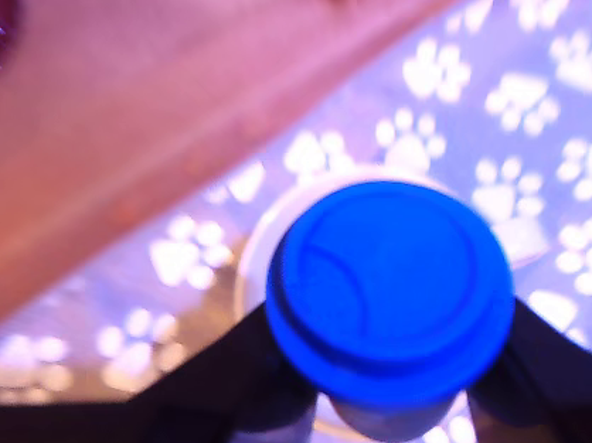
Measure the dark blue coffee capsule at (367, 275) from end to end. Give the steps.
True span ≈ 3.2 cm
Edges: (299, 217), (482, 373)
Span in the image = √((482 − 299)² + (373 − 217)²) = 240 px
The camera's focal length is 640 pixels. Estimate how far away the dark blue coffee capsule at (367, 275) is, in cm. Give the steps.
Depth = focal length × true span ÷ span in the image = 640 × 3.2 ÷ 240 = 8.5 cm
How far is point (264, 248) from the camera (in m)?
0.203
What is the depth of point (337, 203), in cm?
9.4
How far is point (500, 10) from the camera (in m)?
0.326
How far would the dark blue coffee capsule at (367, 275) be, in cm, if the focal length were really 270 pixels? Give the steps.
Depth = focal length × true span ÷ span in the image = 270 × 3.2 ÷ 240 = 3.6 cm
